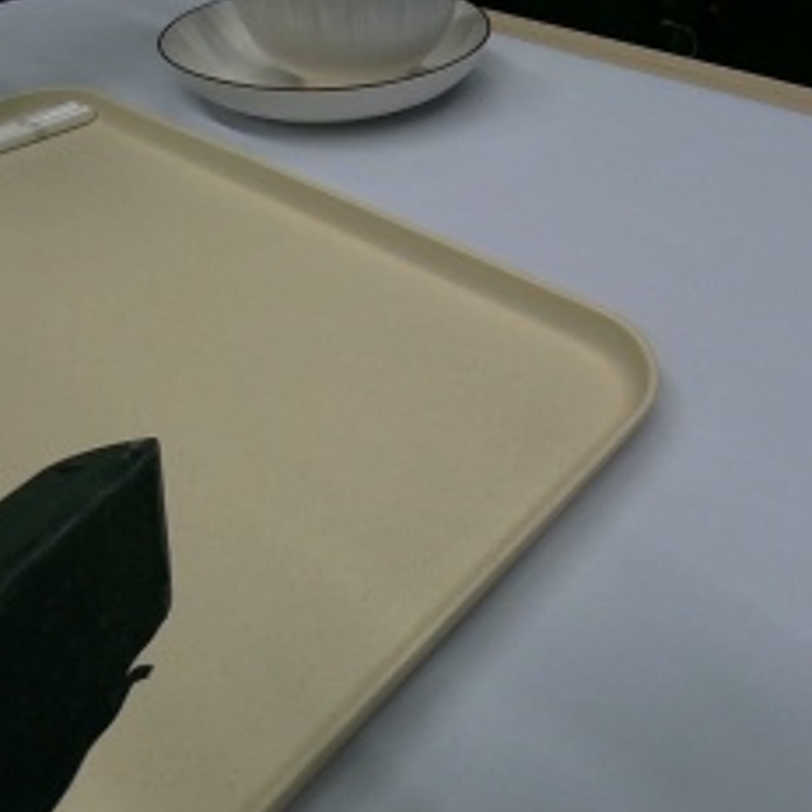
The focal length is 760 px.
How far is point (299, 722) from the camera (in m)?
0.169
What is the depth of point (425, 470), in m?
0.220
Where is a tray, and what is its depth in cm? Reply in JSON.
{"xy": [99, 285], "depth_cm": 29.0}
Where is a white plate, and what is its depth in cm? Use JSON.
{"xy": [208, 47], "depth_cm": 42.7}
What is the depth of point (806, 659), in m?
0.180
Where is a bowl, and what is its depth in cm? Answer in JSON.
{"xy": [348, 36], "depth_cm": 37.0}
